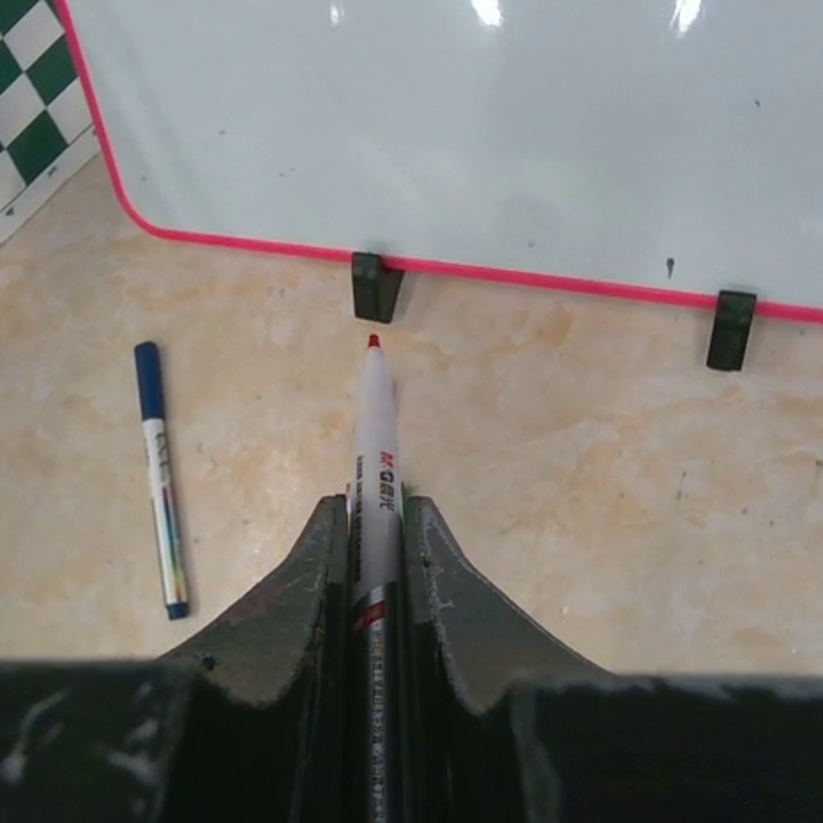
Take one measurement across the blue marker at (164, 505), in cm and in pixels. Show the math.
Actual size ≈ 14.0 cm
Edges: (145, 343), (178, 619)
Size in the image = sqrt((178 - 145)^2 + (619 - 343)^2) = 278 px
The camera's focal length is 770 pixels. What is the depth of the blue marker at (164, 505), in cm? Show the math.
Distance = focal length * actual size / size in the image = 770 * 14.0 / 278 = 38.8 cm
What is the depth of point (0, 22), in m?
0.495
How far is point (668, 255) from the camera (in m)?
0.285
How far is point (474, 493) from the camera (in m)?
0.334
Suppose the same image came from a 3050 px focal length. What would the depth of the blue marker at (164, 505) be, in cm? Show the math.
Distance = focal length * actual size / size in the image = 3050 * 14.0 / 278 = 153.6 cm
